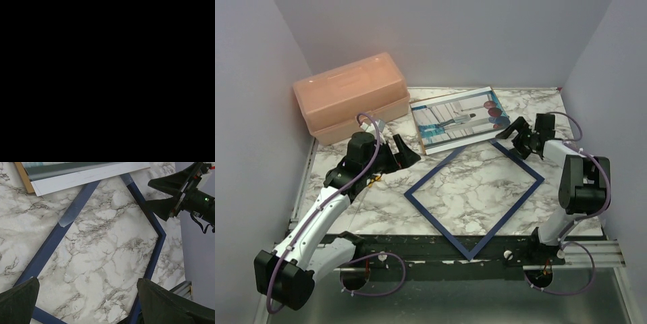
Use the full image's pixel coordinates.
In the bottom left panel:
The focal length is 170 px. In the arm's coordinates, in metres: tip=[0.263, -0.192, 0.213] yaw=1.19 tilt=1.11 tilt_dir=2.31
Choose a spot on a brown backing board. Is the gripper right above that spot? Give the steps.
Brown backing board: at (23, 173)
Where the gripper would land: (17, 277)
Error right in the picture: about -0.002 m
Error up in the picture: about 0.176 m
Picture right, in the arm's axes = (cos(yaw), sin(yaw)) = (cos(1.19), sin(1.19)) = (0.372, 0.928)
Picture up, in the arm's axes = (-sin(yaw), cos(yaw)) = (-0.928, 0.372)
Move = error right * picture right + error up * picture up = -0.002 * (0.372, 0.928) + 0.176 * (-0.928, 0.372) = (-0.164, 0.064) m
New position = tip + move = (0.263, -0.192) + (-0.164, 0.064) = (0.099, -0.128) m
Length of the move = sqrt((-0.164)^2 + 0.064^2) = 0.176 m
Lined up (within 0.02 m)? 0.176 >= 0.02, so no
